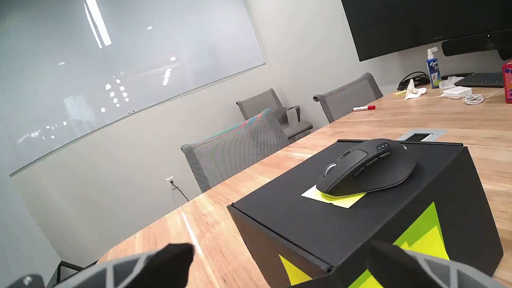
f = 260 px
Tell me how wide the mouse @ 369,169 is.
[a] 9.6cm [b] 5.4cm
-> b
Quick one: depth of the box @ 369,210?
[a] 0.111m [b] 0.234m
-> b
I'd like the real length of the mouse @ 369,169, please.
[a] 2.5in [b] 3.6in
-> b
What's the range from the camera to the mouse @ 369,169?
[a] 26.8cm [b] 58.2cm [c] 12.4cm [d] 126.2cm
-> a
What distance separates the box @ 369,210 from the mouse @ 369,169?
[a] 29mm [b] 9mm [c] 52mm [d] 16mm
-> c
